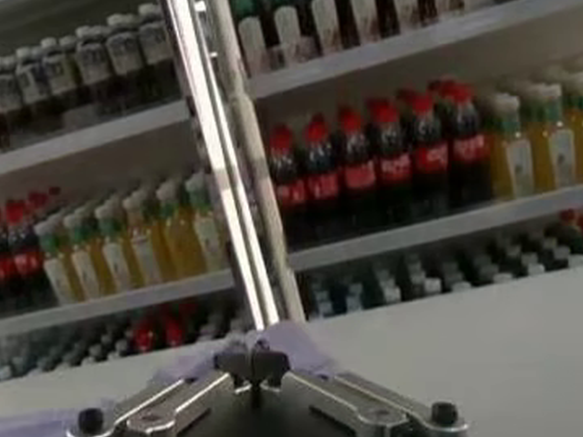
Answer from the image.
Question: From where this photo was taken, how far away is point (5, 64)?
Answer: It's 1.13 metres away.

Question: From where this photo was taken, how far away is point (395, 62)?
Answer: It's 1.32 metres away.

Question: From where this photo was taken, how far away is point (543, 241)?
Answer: It's 1.21 metres away.

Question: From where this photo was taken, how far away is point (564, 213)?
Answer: It's 1.23 metres away.

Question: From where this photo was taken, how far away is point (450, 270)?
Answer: It's 1.19 metres away.

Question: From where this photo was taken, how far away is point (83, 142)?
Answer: It's 1.10 metres away.

